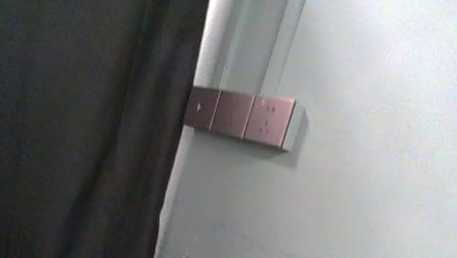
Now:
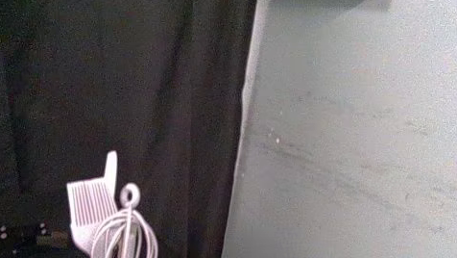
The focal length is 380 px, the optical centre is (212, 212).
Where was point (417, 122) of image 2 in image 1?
out of view
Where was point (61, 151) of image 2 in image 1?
out of view
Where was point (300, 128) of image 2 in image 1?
[214, 257]
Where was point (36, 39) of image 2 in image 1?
out of view
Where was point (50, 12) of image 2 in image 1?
out of view
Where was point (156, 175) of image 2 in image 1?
out of view
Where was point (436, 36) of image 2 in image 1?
[334, 198]
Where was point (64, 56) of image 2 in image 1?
out of view
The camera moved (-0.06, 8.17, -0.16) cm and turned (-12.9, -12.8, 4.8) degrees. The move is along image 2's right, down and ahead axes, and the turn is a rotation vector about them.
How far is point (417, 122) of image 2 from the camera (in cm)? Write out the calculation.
Match in image 1: out of view, so can't triangulate
Estimated depth ≈ 60.8 cm
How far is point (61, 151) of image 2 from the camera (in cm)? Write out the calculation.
Match in image 1: out of view, so can't triangulate
Estimated depth ≈ 81.4 cm
